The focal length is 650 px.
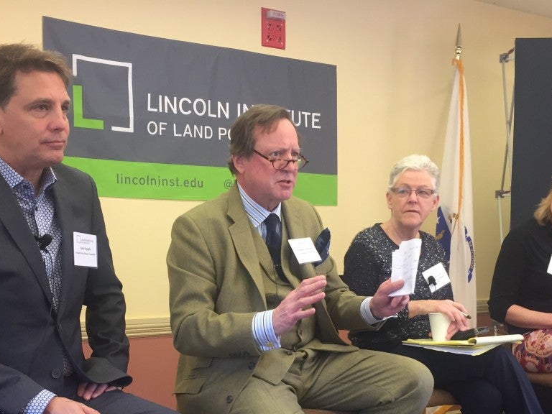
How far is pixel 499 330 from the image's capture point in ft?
14.1

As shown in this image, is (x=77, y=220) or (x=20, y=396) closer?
(x=20, y=396)

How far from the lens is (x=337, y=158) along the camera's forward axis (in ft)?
14.5

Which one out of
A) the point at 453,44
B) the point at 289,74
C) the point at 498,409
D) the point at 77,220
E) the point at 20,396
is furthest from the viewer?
the point at 453,44

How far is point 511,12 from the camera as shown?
17.3 ft

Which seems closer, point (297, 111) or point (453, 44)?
point (297, 111)

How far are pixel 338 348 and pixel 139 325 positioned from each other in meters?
1.55

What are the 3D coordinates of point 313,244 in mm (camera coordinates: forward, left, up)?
(2395, -136, -137)

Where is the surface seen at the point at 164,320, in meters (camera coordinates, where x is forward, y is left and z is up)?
(3.64, 0.63, -0.65)

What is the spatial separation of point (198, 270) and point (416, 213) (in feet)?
3.82

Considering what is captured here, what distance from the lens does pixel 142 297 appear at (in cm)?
359

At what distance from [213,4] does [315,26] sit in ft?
2.54

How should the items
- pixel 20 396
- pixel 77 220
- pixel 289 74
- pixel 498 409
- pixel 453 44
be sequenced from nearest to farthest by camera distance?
pixel 20 396 < pixel 77 220 < pixel 498 409 < pixel 289 74 < pixel 453 44

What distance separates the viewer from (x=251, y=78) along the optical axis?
400 centimetres

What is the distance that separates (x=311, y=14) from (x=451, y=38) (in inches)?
50.8

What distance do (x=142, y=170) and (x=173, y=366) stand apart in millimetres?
1130

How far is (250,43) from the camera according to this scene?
13.2ft

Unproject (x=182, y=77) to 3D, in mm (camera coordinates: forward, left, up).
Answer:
(3715, 543, 746)

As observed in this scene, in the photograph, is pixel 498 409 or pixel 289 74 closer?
pixel 498 409

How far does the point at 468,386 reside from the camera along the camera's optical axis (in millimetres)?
2602

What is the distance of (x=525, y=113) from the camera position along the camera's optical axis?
4440 mm

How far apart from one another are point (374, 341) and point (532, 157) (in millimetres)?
2366

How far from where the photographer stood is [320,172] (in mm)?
4283
